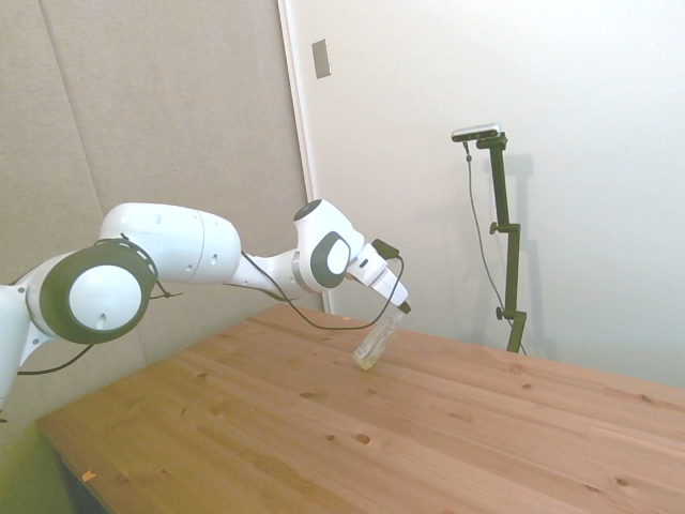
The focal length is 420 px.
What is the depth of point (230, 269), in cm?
62.0
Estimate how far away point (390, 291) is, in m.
0.82
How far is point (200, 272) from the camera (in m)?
0.59
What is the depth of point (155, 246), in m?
0.53
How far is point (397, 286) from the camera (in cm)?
82.7
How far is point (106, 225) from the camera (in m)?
0.53
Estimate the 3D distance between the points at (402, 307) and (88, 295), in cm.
66.2
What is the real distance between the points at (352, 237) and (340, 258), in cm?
8.0
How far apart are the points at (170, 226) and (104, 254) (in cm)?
10.5
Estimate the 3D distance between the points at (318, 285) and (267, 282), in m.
0.11
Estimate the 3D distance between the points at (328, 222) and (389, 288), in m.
0.17
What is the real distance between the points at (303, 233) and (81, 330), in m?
0.42
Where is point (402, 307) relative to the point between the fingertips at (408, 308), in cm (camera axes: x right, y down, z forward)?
-1.5, -0.5, -2.0
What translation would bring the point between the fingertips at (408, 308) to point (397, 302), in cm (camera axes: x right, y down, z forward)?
-4.3, -3.0, -13.8
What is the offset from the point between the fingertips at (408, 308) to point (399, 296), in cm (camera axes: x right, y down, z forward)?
-3.9, -4.2, -14.0
